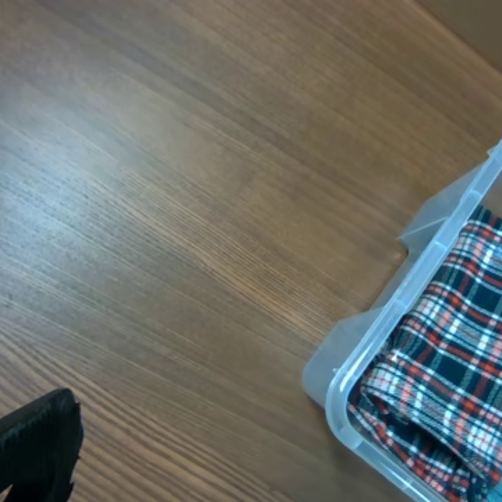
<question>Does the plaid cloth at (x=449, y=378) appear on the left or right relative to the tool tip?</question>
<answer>Right for the plaid cloth.</answer>
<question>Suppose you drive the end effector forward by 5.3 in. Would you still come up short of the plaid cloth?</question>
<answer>Yes.</answer>
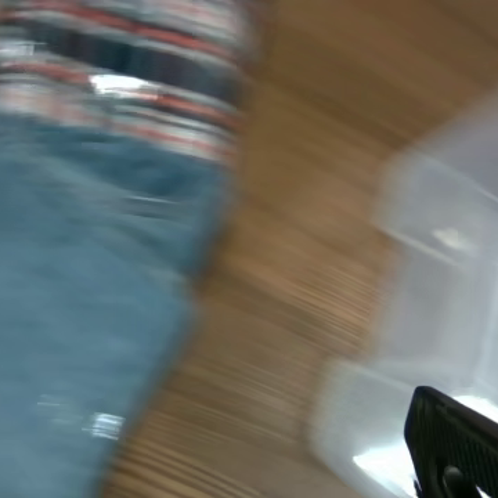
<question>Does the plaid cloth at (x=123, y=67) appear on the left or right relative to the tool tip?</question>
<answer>Left for the plaid cloth.</answer>
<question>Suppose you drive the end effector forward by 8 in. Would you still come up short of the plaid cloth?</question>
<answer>Yes.</answer>
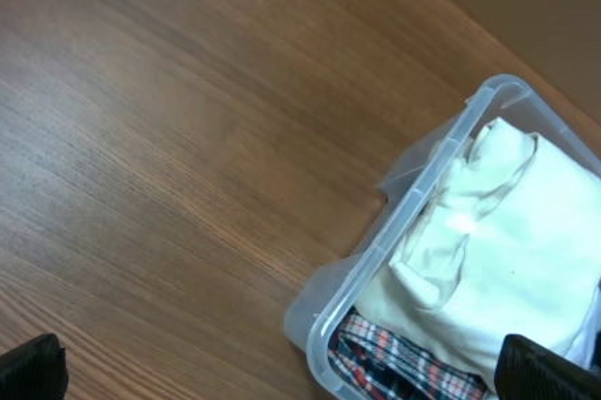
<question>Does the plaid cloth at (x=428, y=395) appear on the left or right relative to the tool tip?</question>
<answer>Right for the plaid cloth.</answer>
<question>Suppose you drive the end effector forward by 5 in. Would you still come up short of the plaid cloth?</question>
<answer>Yes.</answer>
